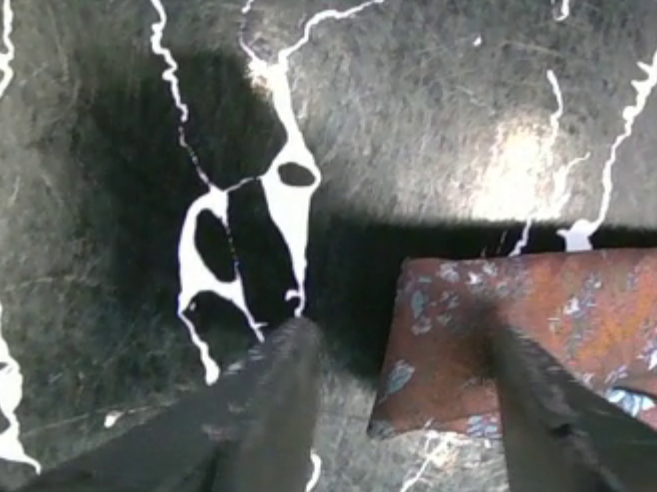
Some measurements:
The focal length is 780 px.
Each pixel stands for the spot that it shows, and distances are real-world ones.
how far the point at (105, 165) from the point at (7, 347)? The direct distance between the point at (105, 165) and the point at (7, 347) works out to 36 millimetres.
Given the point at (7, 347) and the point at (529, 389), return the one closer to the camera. The point at (7, 347) and the point at (529, 389) differ in depth, and the closer of them is the point at (529, 389).
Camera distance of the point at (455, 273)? The photo places the point at (455, 273) at a depth of 153 millimetres.
